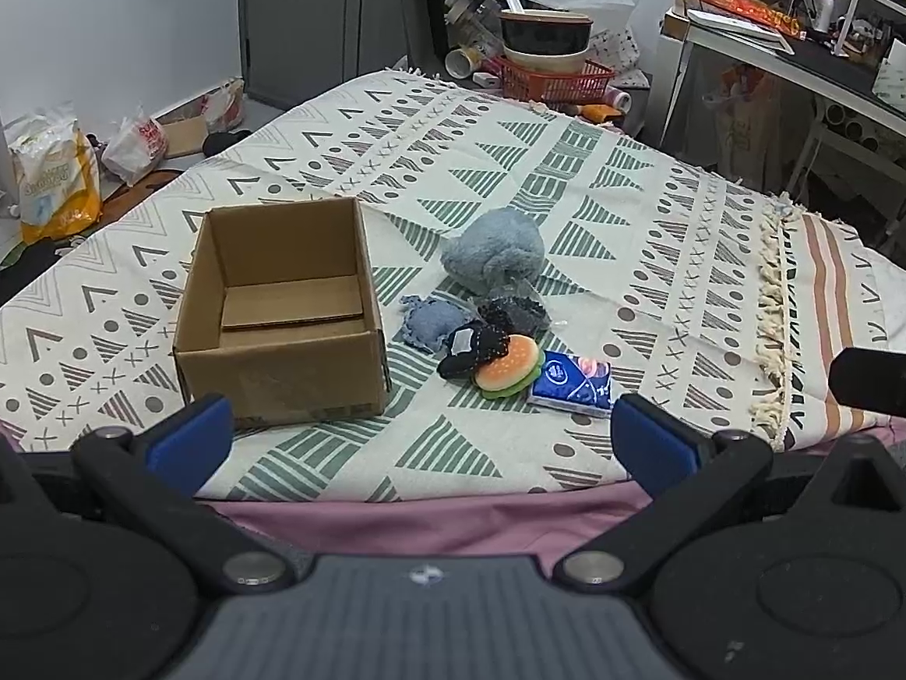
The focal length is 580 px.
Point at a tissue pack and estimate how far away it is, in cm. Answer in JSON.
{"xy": [575, 384], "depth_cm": 49.2}
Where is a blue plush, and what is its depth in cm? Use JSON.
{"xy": [493, 255], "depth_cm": 55.6}
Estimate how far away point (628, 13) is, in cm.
101.8
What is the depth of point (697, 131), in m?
1.225
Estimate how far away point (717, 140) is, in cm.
115.9
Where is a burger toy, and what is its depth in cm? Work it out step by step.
Pixel: (509, 364)
Endpoints: (485, 397), (537, 343)
Apparent size = sqrt((537 - 485)^2 + (397 - 343)^2) = 75 px
Real size ≈ 6.4 cm
Depth = focal length * real size / apparent size = 580 * 6.4 / 75 = 49.5 cm
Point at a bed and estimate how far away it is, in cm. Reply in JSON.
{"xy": [664, 224], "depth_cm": 72.6}
